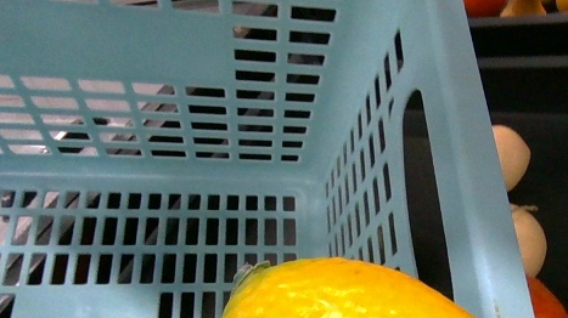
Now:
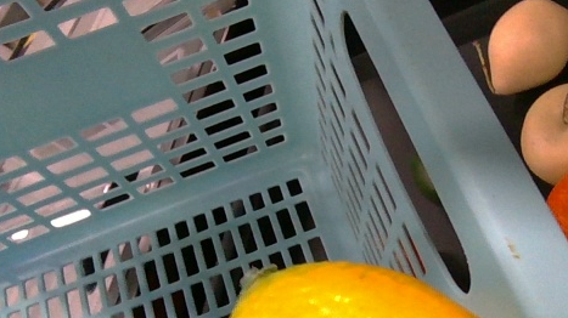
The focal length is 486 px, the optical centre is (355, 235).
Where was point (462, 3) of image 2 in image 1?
hidden
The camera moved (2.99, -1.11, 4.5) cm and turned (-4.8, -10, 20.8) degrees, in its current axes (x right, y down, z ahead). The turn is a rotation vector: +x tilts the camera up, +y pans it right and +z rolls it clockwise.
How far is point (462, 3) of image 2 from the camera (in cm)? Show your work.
Same point in image 1: hidden, so can't triangulate
Depth ≈ 55.8 cm
